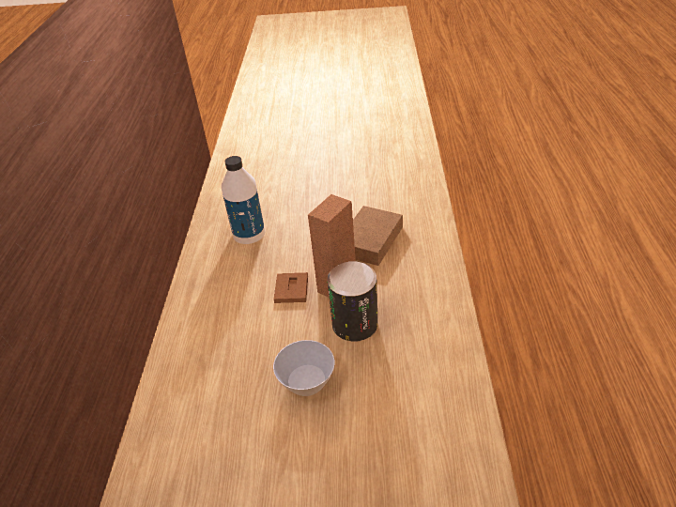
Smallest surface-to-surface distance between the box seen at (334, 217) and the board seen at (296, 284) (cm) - 1.8 centimetres
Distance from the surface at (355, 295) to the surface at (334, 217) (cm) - 12.5 centimetres
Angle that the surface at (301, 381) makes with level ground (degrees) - 0°
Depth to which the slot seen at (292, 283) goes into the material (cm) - 0.6 centimetres
